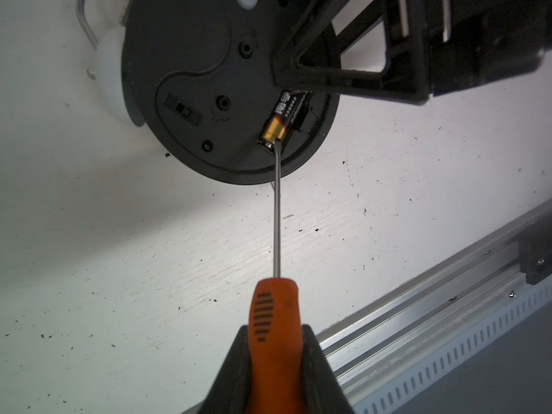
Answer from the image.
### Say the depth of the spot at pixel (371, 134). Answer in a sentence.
The camera is separated from the spot at pixel (371, 134) by 21.3 cm.

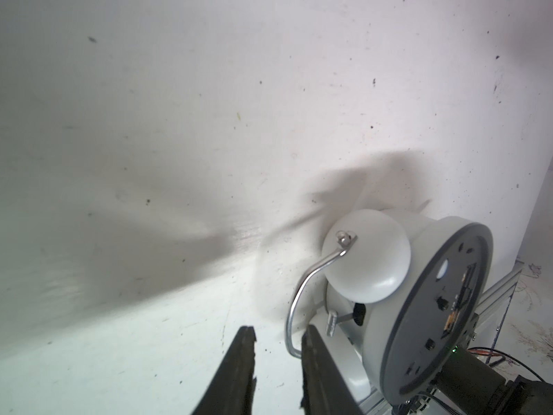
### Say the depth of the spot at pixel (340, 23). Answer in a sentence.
The camera is separated from the spot at pixel (340, 23) by 11.0 cm.

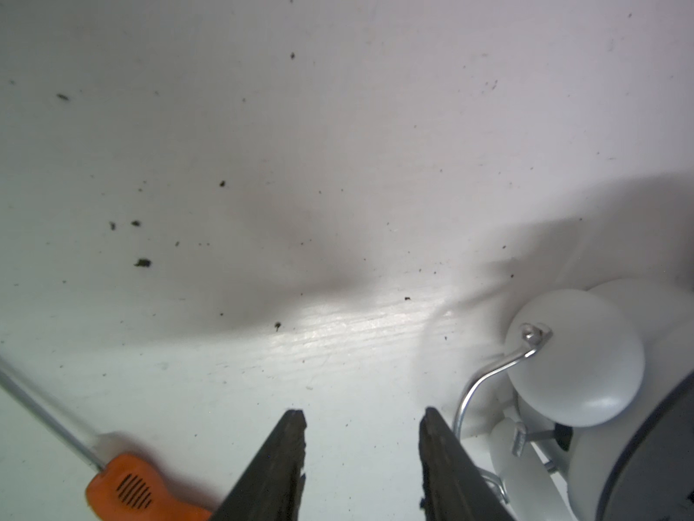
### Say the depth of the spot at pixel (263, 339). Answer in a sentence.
The camera is separated from the spot at pixel (263, 339) by 11.9 cm.

